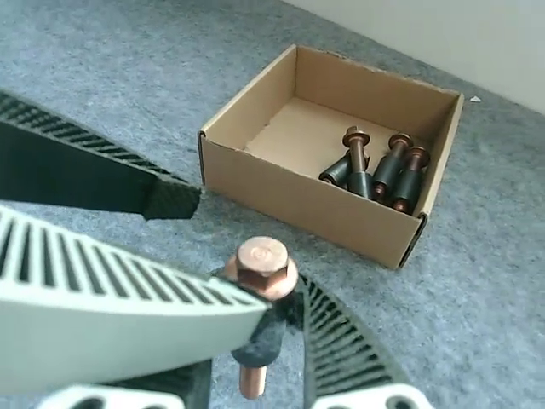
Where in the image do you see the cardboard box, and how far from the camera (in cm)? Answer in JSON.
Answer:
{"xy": [298, 196], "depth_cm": 24.2}

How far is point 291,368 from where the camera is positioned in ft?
0.659

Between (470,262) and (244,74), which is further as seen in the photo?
(244,74)

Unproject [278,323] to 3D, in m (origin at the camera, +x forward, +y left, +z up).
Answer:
(0.111, 0.001, -0.034)

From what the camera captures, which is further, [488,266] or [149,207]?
[488,266]

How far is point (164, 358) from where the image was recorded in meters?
0.070

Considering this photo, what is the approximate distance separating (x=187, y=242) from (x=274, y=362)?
0.316 feet

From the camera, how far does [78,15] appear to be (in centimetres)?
48.8

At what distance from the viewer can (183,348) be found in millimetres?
72

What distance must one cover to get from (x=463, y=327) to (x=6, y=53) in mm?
498

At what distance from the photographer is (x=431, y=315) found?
8.99 inches

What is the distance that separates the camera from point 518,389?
7.92 inches

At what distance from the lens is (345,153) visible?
1.057 feet

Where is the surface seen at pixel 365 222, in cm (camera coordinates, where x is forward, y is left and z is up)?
(23.2, -5.0, -1.1)

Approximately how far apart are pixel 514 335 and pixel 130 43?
46.0cm

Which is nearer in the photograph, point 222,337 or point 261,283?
point 222,337

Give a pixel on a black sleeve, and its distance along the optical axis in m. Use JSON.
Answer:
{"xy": [263, 341], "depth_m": 0.114}

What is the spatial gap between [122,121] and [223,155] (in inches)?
5.58

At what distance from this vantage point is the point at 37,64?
0.395 metres
